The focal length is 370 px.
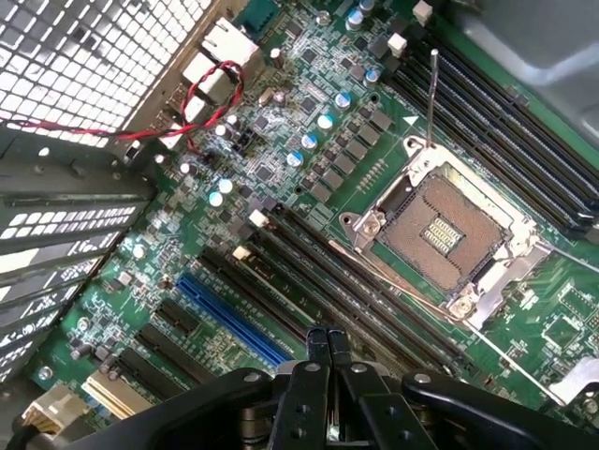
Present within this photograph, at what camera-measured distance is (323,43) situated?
8.02 inches

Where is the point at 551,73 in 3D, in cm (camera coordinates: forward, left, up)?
(18.3, -12.7, 7.8)

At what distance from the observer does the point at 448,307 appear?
0.691 feet

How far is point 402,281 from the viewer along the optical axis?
21.2cm

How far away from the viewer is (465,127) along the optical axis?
0.204 m

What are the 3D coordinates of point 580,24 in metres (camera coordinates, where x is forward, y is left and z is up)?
(0.149, -0.115, 0.083)

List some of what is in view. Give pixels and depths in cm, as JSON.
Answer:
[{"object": "empty processor socket", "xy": [449, 234], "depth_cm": 20.9}]

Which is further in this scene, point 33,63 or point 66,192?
point 66,192

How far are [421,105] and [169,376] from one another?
0.706 feet

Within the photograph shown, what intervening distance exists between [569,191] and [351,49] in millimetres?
146

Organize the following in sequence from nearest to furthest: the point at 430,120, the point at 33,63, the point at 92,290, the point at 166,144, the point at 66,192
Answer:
the point at 33,63 → the point at 66,192 → the point at 430,120 → the point at 166,144 → the point at 92,290

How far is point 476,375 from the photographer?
0.213 metres

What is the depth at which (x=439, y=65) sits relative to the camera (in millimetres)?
199

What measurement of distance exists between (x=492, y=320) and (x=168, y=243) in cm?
19.5

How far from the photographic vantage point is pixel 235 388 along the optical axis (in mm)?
94

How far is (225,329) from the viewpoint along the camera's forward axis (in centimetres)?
22.1

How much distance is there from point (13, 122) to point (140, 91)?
0.060 m

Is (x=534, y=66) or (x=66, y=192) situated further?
(x=534, y=66)
